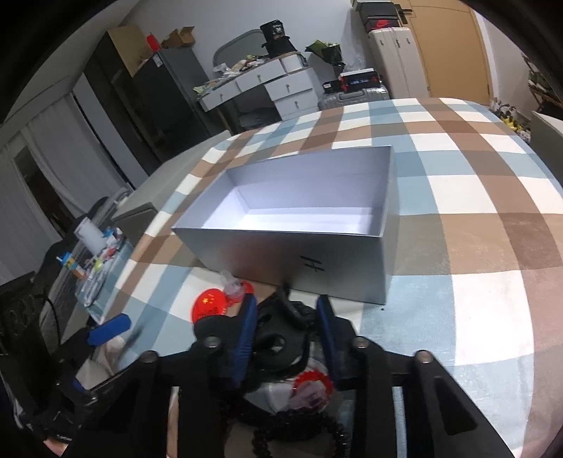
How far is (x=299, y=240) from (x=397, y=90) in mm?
1592

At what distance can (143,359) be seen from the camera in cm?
6.1

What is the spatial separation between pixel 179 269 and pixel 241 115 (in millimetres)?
2052

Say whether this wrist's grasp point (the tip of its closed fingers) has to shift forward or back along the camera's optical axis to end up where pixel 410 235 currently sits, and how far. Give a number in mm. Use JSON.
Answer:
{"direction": "forward", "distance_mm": 25}

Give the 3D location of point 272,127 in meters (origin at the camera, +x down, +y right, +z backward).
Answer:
(-0.340, -0.042, -0.564)

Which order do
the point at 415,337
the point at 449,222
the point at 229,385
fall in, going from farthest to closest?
the point at 449,222 → the point at 415,337 → the point at 229,385

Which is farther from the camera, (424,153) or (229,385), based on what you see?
(424,153)

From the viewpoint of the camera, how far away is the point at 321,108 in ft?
3.910

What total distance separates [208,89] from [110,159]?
1.944 metres

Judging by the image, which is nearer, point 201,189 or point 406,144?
point 406,144

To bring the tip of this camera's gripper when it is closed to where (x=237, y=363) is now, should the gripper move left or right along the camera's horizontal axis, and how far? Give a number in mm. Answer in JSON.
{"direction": "left", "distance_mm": 19}

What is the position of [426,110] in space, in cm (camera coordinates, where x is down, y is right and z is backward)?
(-26.9, 28.1, -30.9)

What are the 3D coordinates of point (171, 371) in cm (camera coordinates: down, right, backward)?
(4.7, -4.3, -6.2)

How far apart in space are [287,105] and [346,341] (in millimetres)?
1746

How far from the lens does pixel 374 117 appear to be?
35.8 centimetres

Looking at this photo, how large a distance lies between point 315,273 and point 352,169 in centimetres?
9.6

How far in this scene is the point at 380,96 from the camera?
0.999 m

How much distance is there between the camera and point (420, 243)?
146mm

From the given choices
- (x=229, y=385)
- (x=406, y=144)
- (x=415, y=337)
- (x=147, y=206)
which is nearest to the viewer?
(x=229, y=385)

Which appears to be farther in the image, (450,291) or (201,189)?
(201,189)

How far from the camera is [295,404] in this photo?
0.092m

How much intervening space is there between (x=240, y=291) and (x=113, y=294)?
0.308 m

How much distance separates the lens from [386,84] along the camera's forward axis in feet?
3.618

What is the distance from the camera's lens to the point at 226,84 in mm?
1337

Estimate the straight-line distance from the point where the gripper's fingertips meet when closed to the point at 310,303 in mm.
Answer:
29

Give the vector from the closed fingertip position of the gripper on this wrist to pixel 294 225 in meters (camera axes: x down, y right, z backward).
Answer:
(-0.055, 0.006, -0.088)

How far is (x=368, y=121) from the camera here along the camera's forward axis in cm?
34.9
